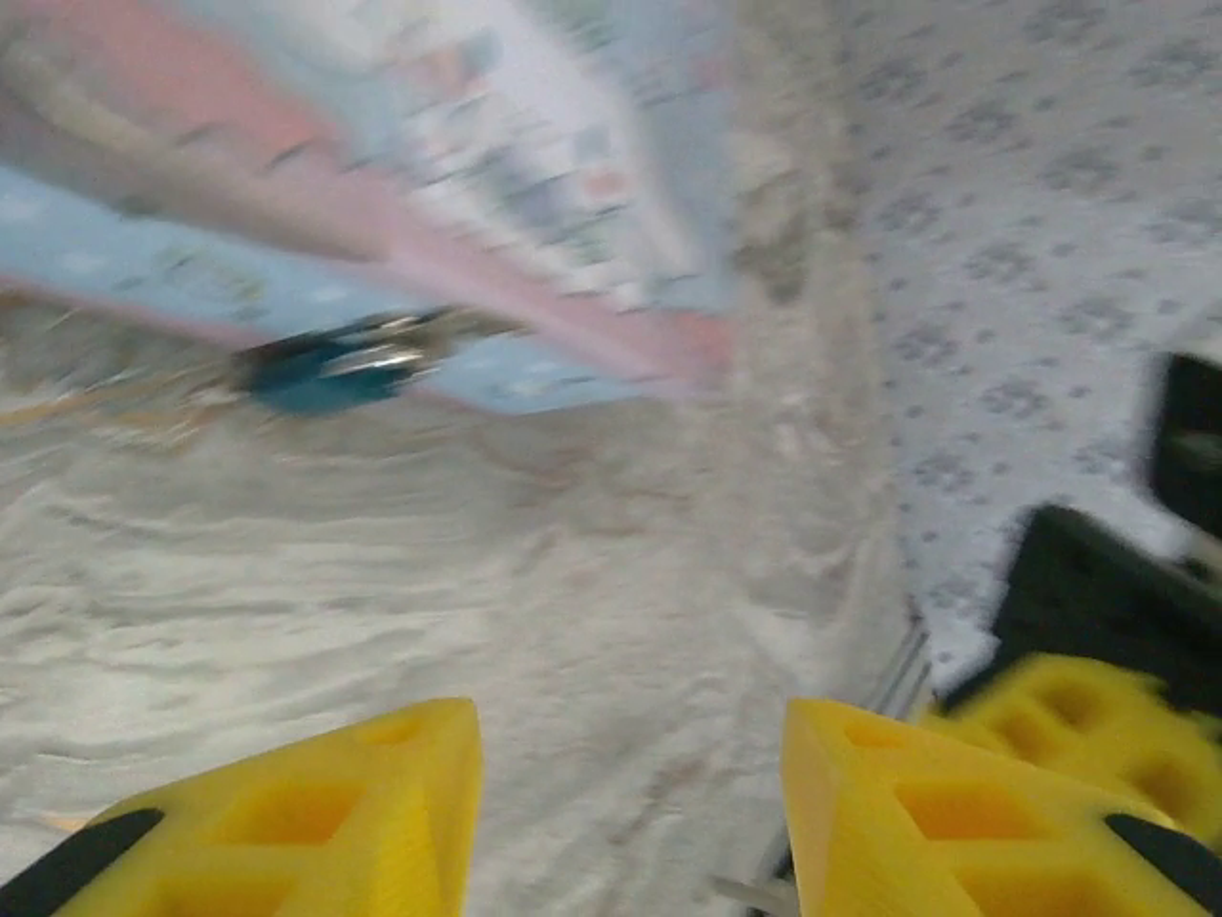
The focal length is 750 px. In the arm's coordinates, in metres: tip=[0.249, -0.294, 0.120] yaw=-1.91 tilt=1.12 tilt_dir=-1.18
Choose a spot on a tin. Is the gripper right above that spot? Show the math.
Tin: at (459, 172)
Spot straight below the gripper: (179, 689)
Offset right in the image ≈ 0.000 m
Offset up in the image ≈ 0.090 m
Image right, in the arm's axes = (cos(yaw), sin(yaw)) = (cos(-1.91), sin(-1.91)) = (-0.333, -0.943)
Image up, in the arm's axes = (-sin(yaw), cos(yaw)) = (0.943, -0.333)
Move = offset right × image right + offset up × image up = 0.000 × (-0.333, -0.943) + 0.090 × (0.943, -0.333) = (0.085, -0.030) m
Goal = tip + move = (0.249, -0.294) + (0.085, -0.030) = (0.334, -0.324) m
Length of the move = √(0.085² + (-0.030)²) = 0.090 m
Lined up (within 0.02 m)? 0.090 ≥ 0.02, so no
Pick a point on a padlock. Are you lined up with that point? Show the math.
Padlock: at (344, 363)
Spot straight below the gripper: (179, 689)
Offset right in the image ≈ 0.011 m
Offset up in the image ≈ 0.067 m
Image right, in the arm's axes = (cos(yaw), sin(yaw)) = (cos(-1.91), sin(-1.91)) = (-0.333, -0.943)
Image up, in the arm's axes = (-sin(yaw), cos(yaw)) = (0.943, -0.333)
Move = offset right × image right + offset up × image up = 0.011 × (-0.333, -0.943) + 0.067 × (0.943, -0.333) = (0.060, -0.033) m
Goal = tip + move = (0.249, -0.294) + (0.060, -0.033) = (0.309, -0.327) m
Length of the move = √(0.060² + (-0.033)²) = 0.068 m
Lined up (within 0.02 m)? 0.068 ≥ 0.02, so no
